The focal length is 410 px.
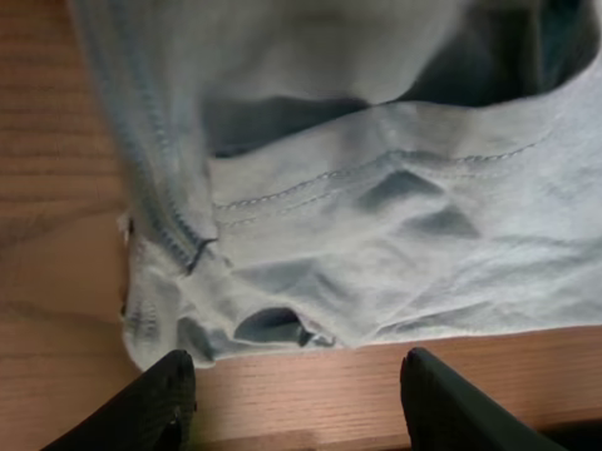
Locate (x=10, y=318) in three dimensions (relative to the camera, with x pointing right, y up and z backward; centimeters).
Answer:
(-12.3, -4.0, -17.0)

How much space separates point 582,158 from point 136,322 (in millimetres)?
195

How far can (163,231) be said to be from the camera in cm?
15.0

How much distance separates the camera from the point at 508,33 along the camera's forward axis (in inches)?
5.14

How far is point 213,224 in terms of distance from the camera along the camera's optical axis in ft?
0.50

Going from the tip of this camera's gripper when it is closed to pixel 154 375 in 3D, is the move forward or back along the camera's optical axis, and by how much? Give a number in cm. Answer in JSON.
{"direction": "back", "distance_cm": 1.8}

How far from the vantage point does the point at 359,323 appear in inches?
7.63

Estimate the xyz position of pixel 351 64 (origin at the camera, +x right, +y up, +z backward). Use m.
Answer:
(0.016, 0.051, -0.128)

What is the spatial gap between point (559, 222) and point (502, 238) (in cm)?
2.7

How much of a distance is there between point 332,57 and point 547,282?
0.15m

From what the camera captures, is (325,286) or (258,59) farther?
(325,286)

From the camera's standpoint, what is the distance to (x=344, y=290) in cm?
17.8

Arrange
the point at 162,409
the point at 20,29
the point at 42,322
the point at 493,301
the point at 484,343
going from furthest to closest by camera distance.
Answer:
the point at 484,343, the point at 493,301, the point at 42,322, the point at 20,29, the point at 162,409

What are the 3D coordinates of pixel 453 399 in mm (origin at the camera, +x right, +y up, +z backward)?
(25, -29, -68)

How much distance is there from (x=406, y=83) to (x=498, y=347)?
167 millimetres

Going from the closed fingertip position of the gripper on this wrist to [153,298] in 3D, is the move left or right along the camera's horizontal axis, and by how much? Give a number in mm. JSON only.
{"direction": "left", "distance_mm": 59}

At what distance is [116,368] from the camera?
0.19m

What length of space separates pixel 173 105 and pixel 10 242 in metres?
0.09

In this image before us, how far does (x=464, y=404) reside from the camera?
0.216 feet

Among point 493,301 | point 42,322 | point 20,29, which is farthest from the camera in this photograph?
point 493,301

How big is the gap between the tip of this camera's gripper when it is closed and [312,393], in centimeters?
14.4

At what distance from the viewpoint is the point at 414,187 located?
6.01 inches

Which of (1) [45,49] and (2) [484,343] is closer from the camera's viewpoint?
(1) [45,49]

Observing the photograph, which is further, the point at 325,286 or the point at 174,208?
the point at 325,286

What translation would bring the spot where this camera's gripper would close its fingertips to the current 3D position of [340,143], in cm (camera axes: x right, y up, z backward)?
(1.5, 6.2, -4.6)

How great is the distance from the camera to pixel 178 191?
0.470 feet

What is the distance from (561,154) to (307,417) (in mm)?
189
